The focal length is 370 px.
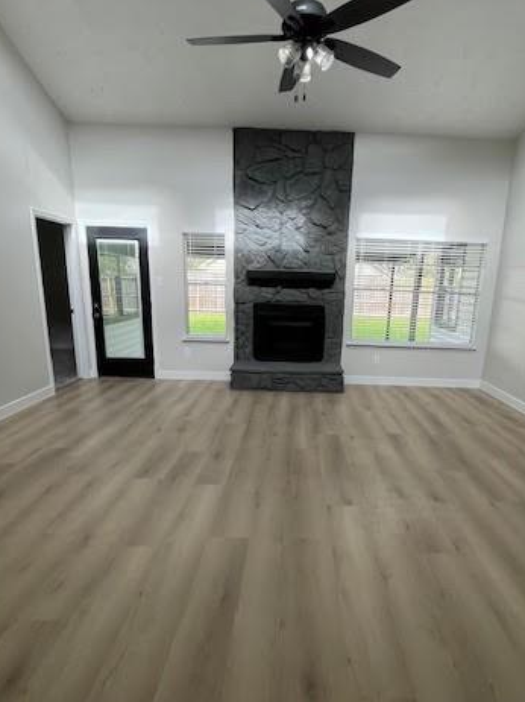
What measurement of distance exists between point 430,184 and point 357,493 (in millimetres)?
4338

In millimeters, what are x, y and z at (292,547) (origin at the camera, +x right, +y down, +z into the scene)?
(175, 1100, 1947)

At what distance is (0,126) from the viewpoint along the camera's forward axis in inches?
160

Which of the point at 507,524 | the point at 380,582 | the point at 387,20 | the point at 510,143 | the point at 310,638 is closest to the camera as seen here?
the point at 310,638

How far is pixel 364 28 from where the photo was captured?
11.9 ft

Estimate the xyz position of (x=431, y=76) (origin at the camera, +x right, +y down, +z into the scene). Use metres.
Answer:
(1.87, -2.94, 4.01)

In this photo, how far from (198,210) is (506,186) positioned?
13.7 ft

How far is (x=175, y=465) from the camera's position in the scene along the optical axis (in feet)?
9.64

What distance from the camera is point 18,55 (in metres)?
4.33

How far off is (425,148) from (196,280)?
3.56 metres

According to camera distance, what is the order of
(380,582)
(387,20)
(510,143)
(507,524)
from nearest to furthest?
(380,582) < (507,524) < (387,20) < (510,143)

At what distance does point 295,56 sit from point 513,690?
3242 millimetres

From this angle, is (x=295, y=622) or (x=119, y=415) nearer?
(x=295, y=622)

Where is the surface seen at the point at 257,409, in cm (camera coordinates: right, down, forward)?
(-3, 71, 426)

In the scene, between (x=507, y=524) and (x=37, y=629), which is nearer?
(x=37, y=629)

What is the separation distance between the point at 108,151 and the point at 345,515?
532cm

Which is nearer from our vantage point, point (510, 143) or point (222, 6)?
point (222, 6)

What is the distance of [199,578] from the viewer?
1.76 meters

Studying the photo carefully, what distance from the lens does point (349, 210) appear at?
5.06 meters

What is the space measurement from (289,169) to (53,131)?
2879mm

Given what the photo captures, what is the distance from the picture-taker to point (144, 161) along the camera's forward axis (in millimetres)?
5200

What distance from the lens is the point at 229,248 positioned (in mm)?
5245

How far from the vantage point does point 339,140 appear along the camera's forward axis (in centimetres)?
495
